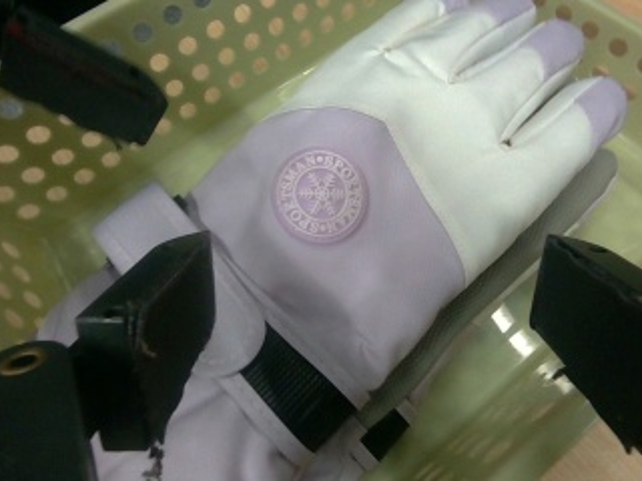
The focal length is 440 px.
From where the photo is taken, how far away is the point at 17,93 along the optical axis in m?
0.121

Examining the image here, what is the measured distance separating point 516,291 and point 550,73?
0.289 feet

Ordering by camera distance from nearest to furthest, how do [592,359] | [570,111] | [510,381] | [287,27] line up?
1. [592,359]
2. [570,111]
3. [510,381]
4. [287,27]

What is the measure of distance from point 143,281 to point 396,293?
77mm

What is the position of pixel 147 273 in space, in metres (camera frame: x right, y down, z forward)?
(-0.028, 0.005, 0.070)

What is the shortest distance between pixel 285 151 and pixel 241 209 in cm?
2.3

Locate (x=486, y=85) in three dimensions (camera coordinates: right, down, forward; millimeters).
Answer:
(57, -53, 148)

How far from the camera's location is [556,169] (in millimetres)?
136

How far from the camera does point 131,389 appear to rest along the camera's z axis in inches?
2.41

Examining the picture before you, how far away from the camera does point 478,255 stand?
0.127 meters

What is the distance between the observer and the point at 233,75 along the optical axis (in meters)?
0.229

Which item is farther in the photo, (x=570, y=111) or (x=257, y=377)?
(x=570, y=111)

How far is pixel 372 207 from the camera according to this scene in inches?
5.47

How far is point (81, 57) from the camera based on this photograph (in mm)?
117

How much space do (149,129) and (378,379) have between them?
0.100 m

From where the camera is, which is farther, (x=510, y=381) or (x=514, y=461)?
(x=510, y=381)

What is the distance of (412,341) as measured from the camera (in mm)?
123

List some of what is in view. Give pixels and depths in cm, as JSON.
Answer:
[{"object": "glove", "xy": [356, 231], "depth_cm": 13.6}]
